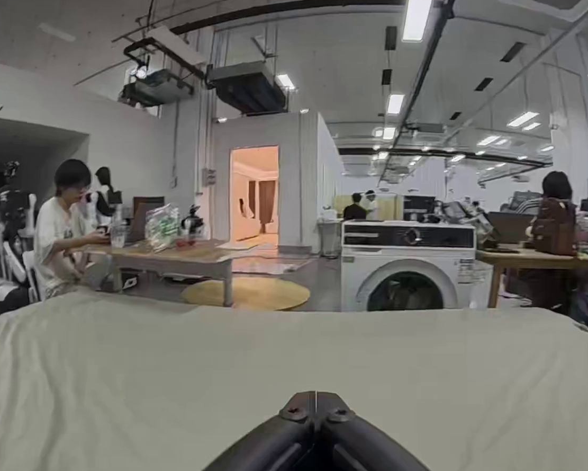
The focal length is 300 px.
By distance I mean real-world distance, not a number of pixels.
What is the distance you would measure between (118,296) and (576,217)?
2.056m

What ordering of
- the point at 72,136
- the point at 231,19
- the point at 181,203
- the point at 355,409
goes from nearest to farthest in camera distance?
the point at 355,409, the point at 231,19, the point at 72,136, the point at 181,203

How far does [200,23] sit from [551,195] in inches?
185.46

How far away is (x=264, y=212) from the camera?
22.336 feet

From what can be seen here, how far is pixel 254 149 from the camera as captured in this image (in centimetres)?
646.0

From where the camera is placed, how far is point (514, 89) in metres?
5.616

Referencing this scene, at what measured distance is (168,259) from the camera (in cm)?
111.3

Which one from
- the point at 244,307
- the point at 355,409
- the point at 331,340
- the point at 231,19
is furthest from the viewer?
the point at 231,19

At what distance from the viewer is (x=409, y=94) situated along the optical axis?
6803 mm

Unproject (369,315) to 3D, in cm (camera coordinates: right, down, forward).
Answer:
(24.0, 25.4, 91.9)

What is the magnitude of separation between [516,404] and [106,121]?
6051mm

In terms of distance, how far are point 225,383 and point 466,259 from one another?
1.091 metres

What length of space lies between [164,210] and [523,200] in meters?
2.335

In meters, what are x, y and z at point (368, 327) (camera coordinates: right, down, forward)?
(0.211, 0.260, 0.814)

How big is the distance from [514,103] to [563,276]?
710.4 cm

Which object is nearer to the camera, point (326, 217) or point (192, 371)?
point (192, 371)

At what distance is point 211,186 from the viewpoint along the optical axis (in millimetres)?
6455

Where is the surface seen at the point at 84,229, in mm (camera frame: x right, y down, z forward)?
(-1365, -67, 1675)

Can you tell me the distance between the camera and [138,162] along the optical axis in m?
5.315

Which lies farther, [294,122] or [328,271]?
[294,122]

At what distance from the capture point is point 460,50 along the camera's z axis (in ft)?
19.047

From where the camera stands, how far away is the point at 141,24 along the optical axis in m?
4.067

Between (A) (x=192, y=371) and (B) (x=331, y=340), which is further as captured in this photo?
(B) (x=331, y=340)
